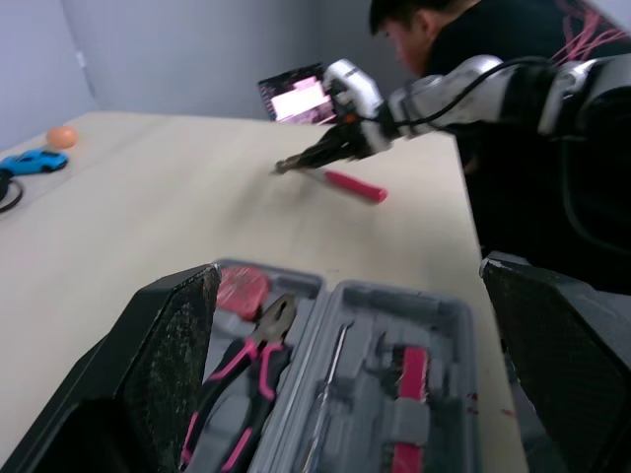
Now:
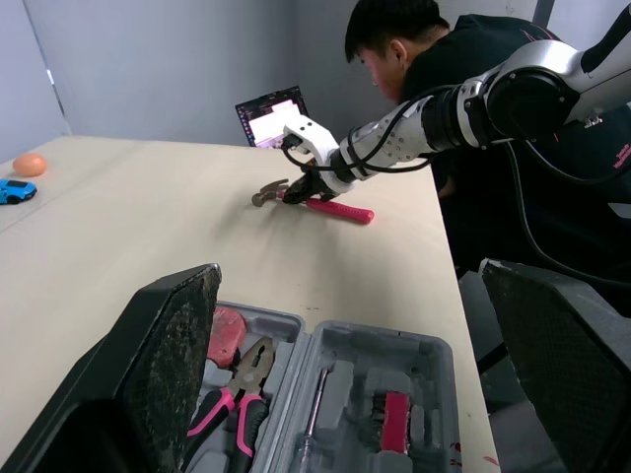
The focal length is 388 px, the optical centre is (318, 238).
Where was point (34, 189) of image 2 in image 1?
[65, 160]
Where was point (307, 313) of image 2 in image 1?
[328, 274]
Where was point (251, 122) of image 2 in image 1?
[274, 99]
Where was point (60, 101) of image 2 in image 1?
[88, 77]
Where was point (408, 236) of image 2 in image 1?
[430, 205]
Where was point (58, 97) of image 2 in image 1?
[88, 77]
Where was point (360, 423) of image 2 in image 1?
[379, 374]
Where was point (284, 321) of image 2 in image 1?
[305, 280]
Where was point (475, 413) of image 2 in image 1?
[493, 369]
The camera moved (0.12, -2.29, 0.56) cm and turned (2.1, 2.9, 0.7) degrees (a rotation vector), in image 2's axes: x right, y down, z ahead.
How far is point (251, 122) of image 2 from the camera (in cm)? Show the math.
Same point in image 1: (274, 99)
Lens distortion: small
Corrected for the turn = (274, 99) rotated by (-2.1, -2.9, -0.7) degrees = (253, 115)
Shift in y = 115 - 122 = -7 px, too small to triangulate
Depth ≈ 100.0 cm
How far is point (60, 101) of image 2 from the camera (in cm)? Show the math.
Same point in image 1: (88, 77)
Lens distortion: small
Corrected for the turn = (88, 77) rotated by (-2.1, -2.9, -0.7) degrees = (62, 92)
Shift in y = 92 - 101 = -9 px, too small to triangulate
Depth ≈ 86.2 cm
